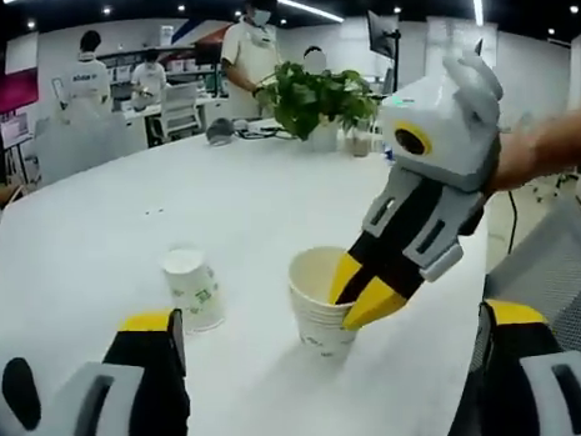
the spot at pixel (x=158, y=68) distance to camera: 120.4 in
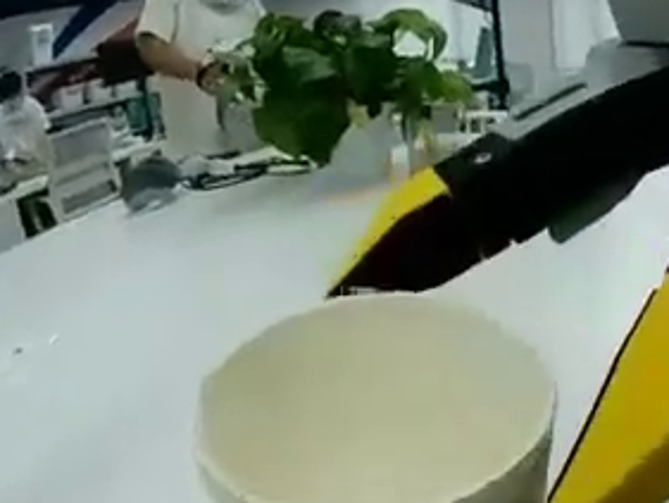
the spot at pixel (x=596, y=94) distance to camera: 5.0 in
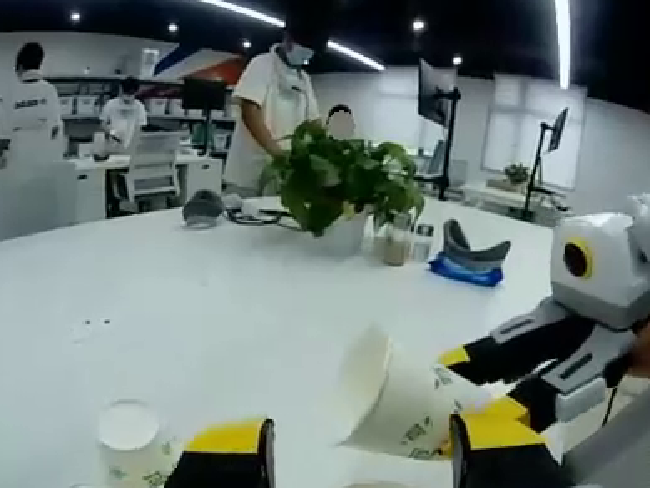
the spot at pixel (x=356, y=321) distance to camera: 21.9 in
